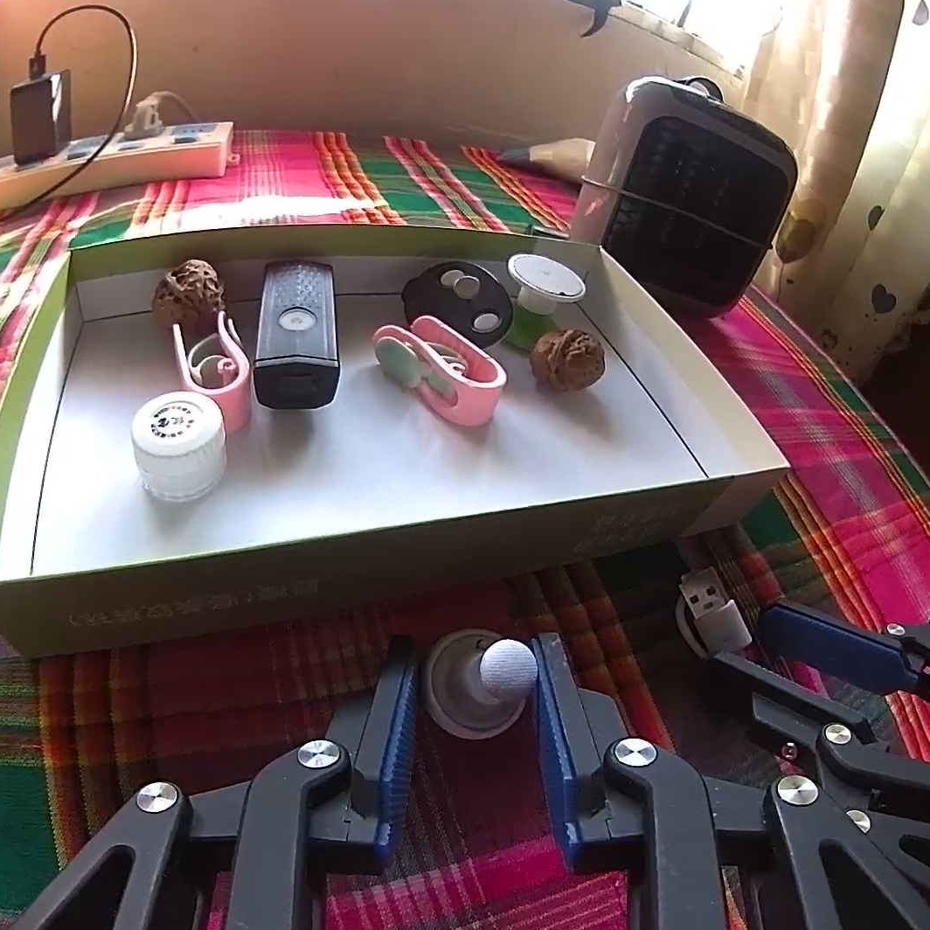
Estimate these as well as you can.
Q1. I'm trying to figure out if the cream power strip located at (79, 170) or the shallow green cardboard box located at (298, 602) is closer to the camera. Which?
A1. The shallow green cardboard box.

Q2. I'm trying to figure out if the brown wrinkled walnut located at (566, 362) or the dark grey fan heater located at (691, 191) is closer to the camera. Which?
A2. The brown wrinkled walnut.

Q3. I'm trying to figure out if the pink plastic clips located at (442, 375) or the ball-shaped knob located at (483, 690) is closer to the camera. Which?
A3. The ball-shaped knob.

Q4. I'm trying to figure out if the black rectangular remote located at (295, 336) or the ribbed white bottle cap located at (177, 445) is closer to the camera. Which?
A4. The ribbed white bottle cap.

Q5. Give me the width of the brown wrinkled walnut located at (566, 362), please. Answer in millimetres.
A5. 29 mm.

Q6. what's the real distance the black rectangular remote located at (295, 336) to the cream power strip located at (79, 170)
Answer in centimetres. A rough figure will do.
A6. 28 cm.

